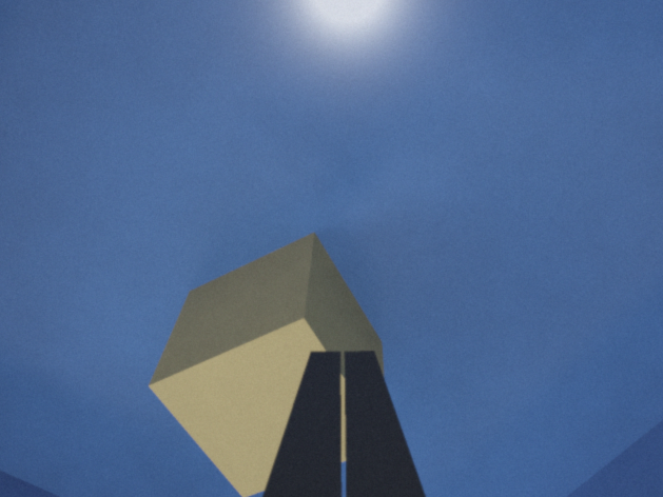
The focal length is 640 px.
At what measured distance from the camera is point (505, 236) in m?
0.190

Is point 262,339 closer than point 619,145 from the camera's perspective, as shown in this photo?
Yes

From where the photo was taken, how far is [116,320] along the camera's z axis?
0.686ft

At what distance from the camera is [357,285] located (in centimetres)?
20.0

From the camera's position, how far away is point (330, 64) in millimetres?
168

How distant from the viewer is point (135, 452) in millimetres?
237

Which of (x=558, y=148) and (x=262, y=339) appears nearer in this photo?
(x=262, y=339)

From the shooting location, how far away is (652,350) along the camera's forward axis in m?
0.208

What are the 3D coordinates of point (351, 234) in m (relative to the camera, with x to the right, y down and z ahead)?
(0.006, -0.004, 0.191)

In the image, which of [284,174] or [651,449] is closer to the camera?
[284,174]

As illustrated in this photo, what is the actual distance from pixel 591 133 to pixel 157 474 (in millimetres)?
193

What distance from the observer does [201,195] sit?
18.7 centimetres

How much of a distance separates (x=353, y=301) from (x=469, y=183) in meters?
0.050

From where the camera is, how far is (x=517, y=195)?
0.184 meters

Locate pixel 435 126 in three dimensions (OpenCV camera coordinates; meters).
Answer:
(0.029, -0.033, 0.175)

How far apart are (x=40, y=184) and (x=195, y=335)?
0.216 feet

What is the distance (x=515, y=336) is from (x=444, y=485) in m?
0.071
